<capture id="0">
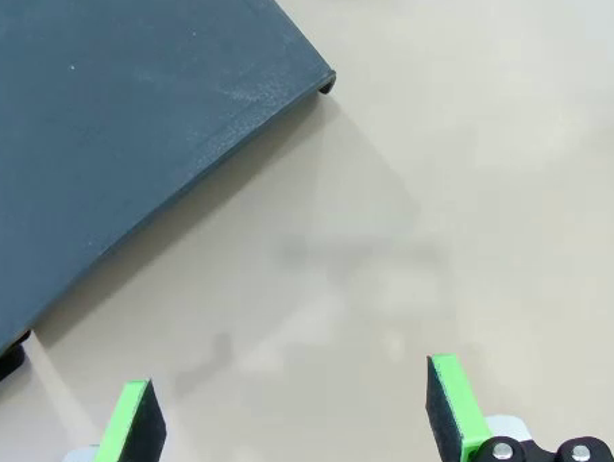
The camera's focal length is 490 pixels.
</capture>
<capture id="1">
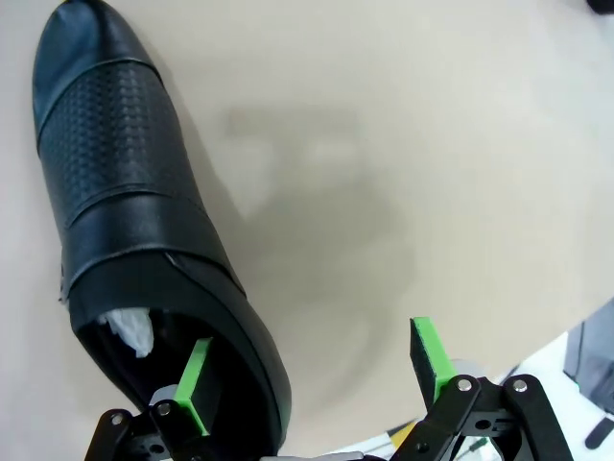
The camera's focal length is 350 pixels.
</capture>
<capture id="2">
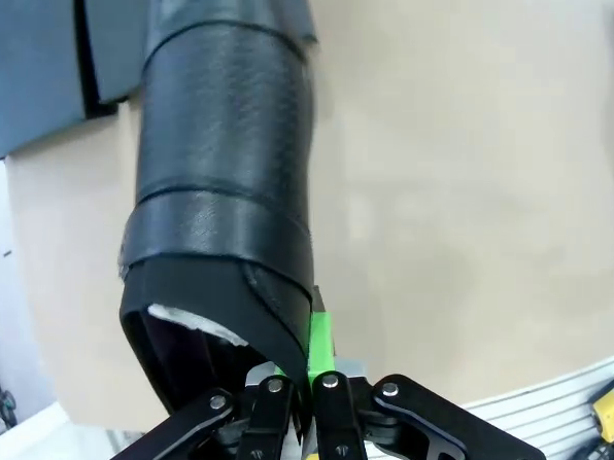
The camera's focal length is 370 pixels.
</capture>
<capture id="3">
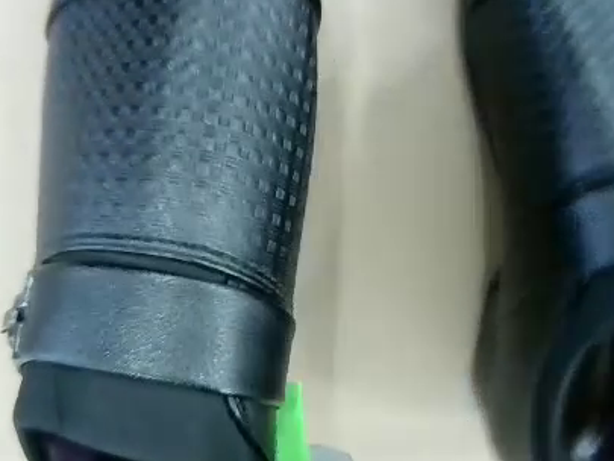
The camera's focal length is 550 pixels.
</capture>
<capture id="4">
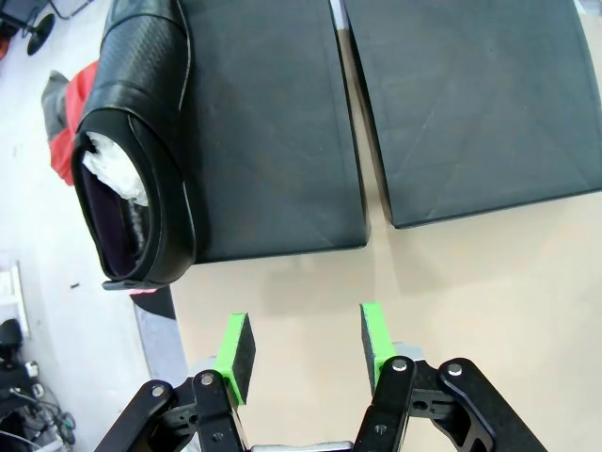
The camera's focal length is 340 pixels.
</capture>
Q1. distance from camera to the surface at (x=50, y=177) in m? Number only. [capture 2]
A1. 0.402

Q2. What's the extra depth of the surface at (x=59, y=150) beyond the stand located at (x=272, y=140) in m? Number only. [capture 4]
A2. 0.378

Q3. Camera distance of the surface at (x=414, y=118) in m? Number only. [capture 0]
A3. 0.249

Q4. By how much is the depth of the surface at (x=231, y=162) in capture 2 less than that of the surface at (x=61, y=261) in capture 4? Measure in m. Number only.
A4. 1.445

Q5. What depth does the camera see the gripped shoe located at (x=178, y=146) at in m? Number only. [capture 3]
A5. 0.109

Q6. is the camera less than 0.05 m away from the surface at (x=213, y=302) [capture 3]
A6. No.

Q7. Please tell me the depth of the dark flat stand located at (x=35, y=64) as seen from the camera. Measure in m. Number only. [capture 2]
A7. 0.306

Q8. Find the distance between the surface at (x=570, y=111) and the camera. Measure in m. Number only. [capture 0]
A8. 0.239

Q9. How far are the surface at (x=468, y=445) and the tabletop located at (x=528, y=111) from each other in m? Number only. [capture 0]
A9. 0.202

